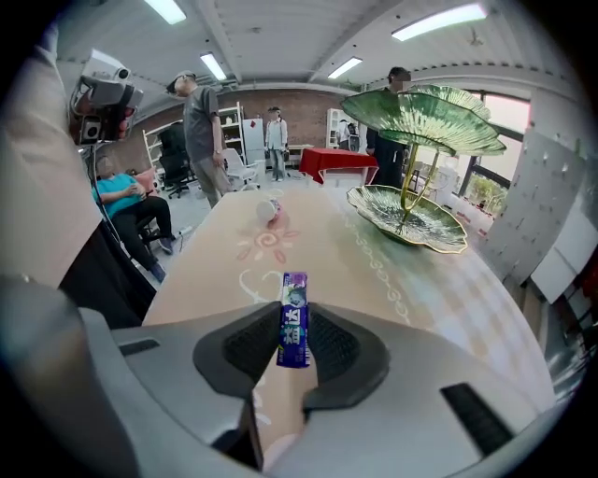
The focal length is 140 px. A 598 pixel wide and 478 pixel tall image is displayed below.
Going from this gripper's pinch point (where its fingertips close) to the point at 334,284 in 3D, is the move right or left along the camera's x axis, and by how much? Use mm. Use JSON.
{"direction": "right", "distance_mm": 54}

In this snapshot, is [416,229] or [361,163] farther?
[361,163]

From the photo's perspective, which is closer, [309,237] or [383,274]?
[383,274]

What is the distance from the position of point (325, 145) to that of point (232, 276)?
17.085ft

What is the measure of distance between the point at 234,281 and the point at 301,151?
4.770 meters

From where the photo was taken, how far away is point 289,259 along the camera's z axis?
198mm

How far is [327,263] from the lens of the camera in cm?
18.9

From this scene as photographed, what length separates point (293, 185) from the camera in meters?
2.908

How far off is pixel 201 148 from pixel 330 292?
148.7 cm

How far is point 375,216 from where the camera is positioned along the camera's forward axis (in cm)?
25.8

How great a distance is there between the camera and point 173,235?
144.1 cm

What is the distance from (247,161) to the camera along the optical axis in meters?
3.678

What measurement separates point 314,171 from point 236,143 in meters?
3.400

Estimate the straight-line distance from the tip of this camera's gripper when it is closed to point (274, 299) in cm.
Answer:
4.9

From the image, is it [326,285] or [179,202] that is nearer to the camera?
[326,285]

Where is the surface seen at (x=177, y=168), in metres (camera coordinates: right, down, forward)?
(-3.119, -1.756, 2.829)

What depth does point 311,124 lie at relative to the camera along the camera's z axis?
377.8 centimetres

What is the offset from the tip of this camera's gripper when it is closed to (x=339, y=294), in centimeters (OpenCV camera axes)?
(5.6, 1.5, 4.5)

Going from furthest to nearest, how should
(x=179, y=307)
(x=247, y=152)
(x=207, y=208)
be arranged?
(x=247, y=152) > (x=207, y=208) > (x=179, y=307)

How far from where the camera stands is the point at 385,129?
0.137 metres

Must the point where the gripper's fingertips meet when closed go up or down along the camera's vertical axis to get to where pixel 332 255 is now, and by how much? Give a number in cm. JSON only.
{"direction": "up", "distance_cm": 2.4}

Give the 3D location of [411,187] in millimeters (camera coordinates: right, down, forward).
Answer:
(2495, -1051, 2476)

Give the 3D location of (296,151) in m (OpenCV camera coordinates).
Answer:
(0.006, -2.660, 4.091)

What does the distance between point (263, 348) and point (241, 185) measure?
316.9 centimetres

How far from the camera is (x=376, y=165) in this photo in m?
1.310

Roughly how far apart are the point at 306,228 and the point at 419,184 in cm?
320.4

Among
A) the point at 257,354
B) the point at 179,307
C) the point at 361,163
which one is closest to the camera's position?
the point at 257,354
